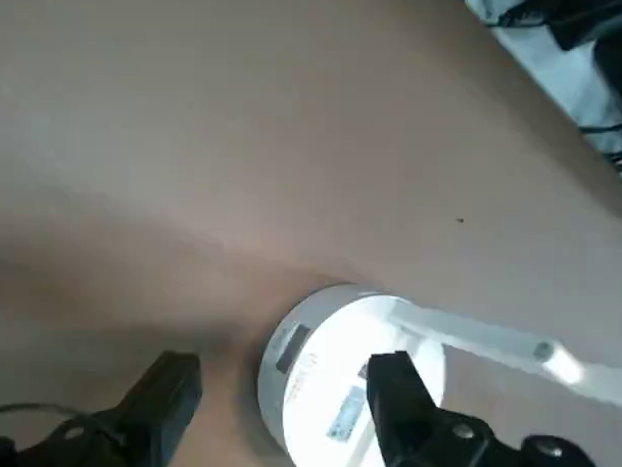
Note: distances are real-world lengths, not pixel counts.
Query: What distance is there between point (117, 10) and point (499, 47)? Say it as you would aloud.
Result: Eleven inches
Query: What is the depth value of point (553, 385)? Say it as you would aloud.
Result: Fifteen inches
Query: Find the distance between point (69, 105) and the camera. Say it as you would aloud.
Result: Seven inches
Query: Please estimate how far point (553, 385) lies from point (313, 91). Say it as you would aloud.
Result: Fourteen inches
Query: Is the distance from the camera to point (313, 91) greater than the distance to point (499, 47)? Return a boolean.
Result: False
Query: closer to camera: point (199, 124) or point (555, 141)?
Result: Point (199, 124)
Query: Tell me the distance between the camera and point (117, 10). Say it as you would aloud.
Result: Seven inches
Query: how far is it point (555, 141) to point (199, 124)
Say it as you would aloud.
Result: Thirteen inches
